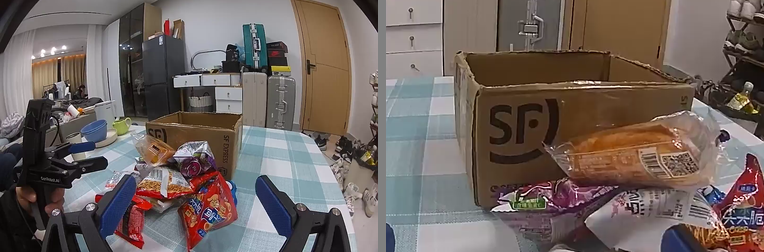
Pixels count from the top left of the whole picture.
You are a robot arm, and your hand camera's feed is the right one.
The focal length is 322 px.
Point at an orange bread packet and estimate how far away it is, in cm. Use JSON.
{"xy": [635, 155], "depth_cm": 21.9}
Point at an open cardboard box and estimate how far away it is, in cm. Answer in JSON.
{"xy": [578, 118], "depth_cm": 29.9}
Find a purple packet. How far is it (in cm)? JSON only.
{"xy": [552, 201], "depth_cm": 26.9}
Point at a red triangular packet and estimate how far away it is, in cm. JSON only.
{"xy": [750, 222], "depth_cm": 24.0}
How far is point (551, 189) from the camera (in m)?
0.29
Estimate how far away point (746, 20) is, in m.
2.13
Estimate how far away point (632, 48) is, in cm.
333.1
